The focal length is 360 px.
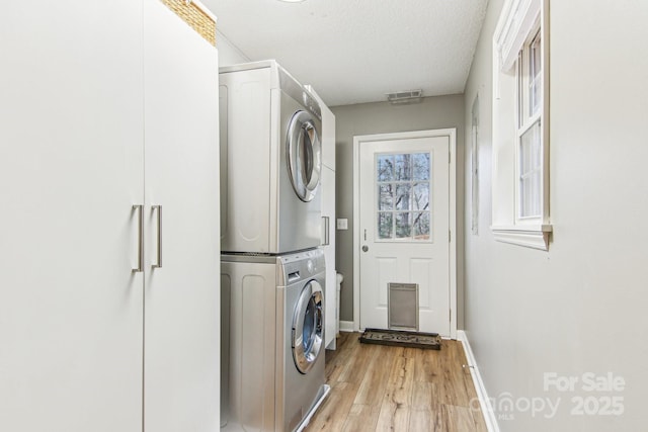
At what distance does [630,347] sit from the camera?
0.64 meters

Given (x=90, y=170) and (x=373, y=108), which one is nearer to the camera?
(x=90, y=170)

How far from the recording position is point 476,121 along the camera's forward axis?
2.71 meters

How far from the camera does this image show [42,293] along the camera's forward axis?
0.84 metres

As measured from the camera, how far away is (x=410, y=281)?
3.76 m

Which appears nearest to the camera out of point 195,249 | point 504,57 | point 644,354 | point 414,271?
point 644,354

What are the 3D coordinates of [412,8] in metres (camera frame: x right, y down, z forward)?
(0.54, -1.25, 2.17)

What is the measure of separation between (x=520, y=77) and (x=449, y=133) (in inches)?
77.5

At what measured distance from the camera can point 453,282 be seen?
363cm

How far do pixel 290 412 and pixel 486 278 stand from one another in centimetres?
139

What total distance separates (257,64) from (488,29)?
4.55 feet

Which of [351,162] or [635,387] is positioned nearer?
[635,387]

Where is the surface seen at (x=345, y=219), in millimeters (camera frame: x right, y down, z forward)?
(241, 34, 3963)

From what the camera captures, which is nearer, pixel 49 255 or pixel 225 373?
pixel 49 255

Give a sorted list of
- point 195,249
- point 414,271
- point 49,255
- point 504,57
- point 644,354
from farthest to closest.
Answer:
point 414,271
point 504,57
point 195,249
point 49,255
point 644,354

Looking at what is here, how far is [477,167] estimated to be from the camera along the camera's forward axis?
2709 mm

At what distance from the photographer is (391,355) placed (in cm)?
316

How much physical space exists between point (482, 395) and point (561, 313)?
5.27 feet

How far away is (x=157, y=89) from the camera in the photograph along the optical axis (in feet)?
3.97

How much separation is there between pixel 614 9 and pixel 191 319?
5.00 ft

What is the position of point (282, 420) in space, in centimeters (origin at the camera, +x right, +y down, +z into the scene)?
(-20, 100, 176)

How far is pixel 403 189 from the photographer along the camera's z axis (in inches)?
150

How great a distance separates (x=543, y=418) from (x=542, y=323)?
11.5 inches
